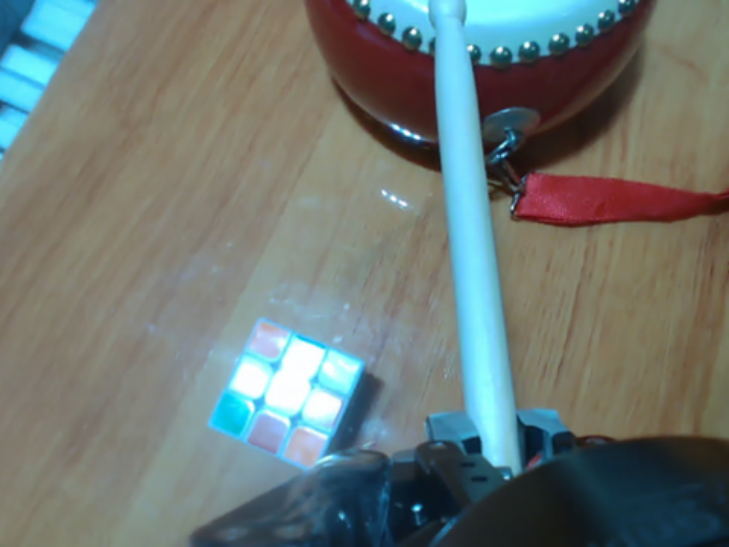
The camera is 37 cm above the table.
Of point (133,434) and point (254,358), point (254,358) is higher.
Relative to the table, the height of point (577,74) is 8 cm.
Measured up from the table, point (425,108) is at 7 cm.
